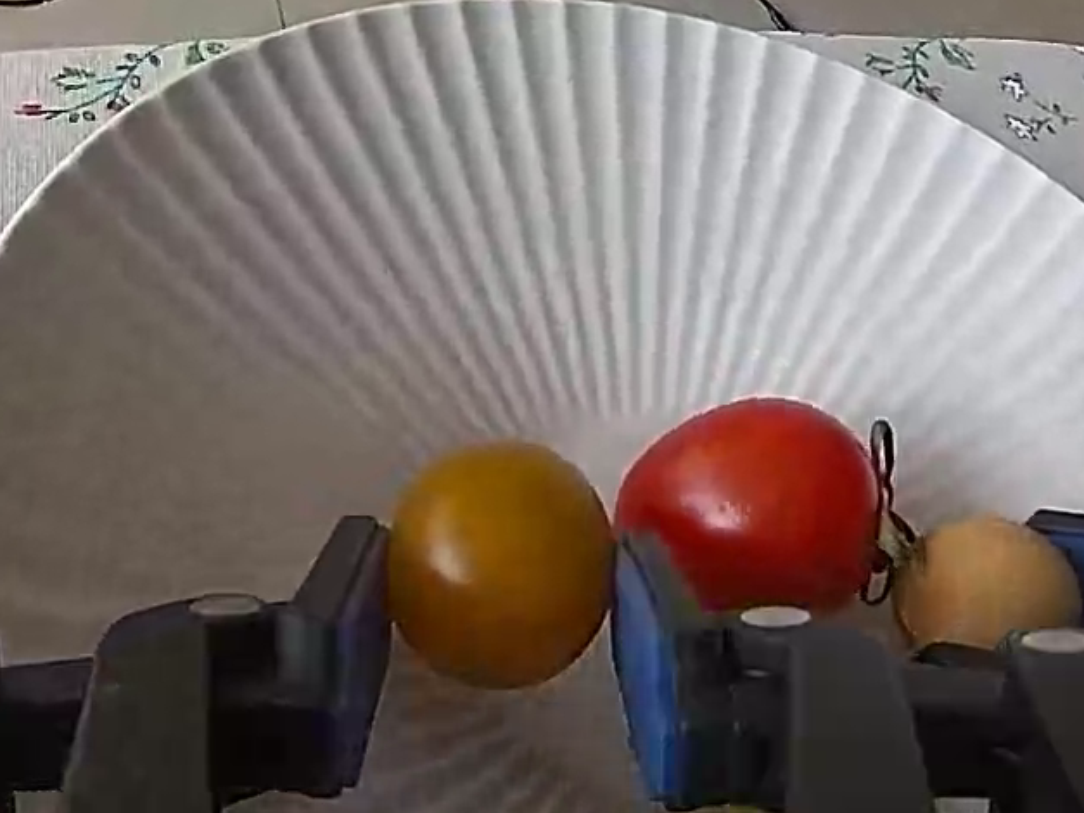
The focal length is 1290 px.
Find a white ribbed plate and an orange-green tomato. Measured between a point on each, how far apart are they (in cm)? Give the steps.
White ribbed plate: pixel (377, 243), depth ≈ 20.3 cm
Orange-green tomato: pixel (502, 540), depth ≈ 14.3 cm
Difference across the image ≈ 3.9 cm
Depth difference = 20.3 - 14.3 = 6.0 cm
Distance = sqrt(difference across the image^2 + depth difference^2) = sqrt(3.9^2 + 6.0^2) = 7.2 cm
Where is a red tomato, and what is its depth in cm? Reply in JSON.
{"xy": [761, 500], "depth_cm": 16.8}
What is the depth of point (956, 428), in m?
0.211
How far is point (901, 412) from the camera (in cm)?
21.5
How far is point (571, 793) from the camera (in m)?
0.162
